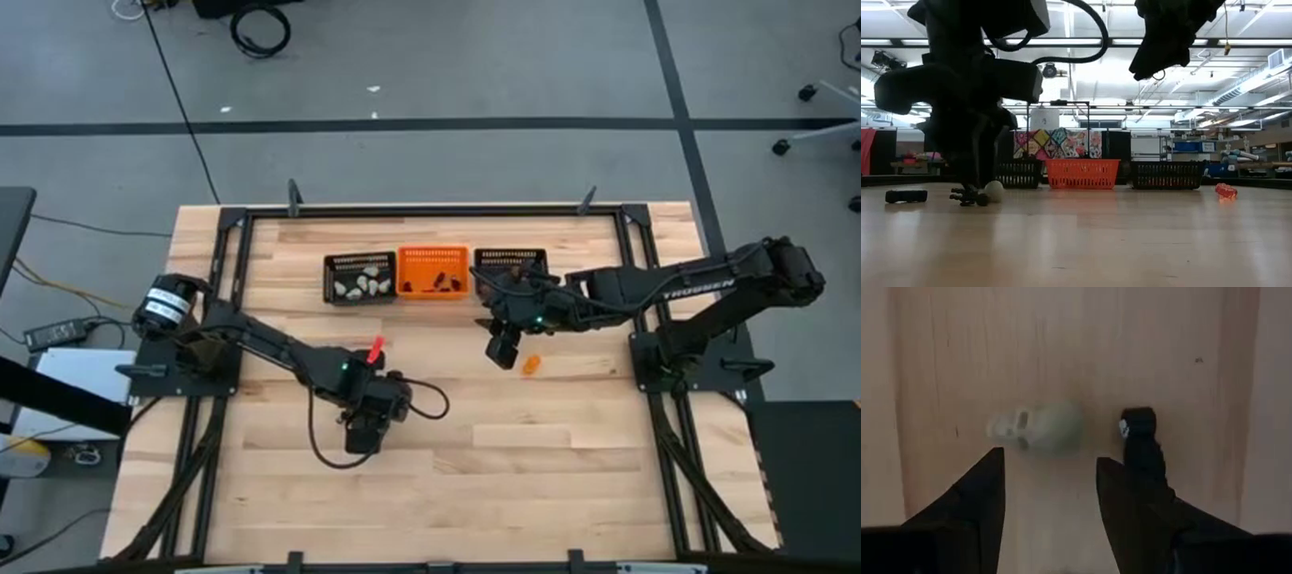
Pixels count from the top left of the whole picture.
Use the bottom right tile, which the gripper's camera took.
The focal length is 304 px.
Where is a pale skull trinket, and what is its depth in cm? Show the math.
Location: (1035, 427)
Edge pixels: (987, 433), (1082, 425)
Size in the image = sqrt((1082 - 987)^2 + (433 - 425)^2) = 95 px
Real size ≈ 3.8 cm
Distance = focal length * real size / size in the image = 304 * 3.8 / 95 = 12.2 cm
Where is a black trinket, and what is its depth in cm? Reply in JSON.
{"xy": [1142, 440], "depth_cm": 11.4}
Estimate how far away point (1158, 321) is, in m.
0.115
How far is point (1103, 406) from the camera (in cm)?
11.9
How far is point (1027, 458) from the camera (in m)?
0.122
